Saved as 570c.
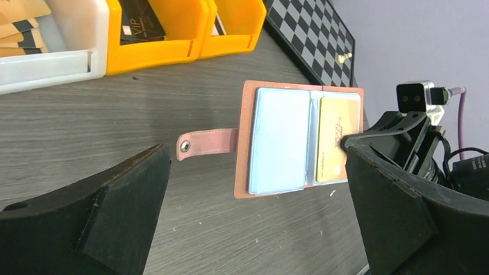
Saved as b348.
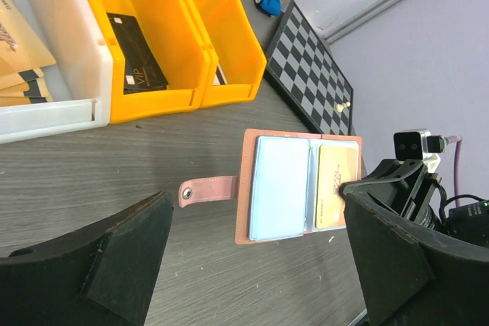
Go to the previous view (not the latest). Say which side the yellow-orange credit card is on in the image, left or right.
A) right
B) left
A
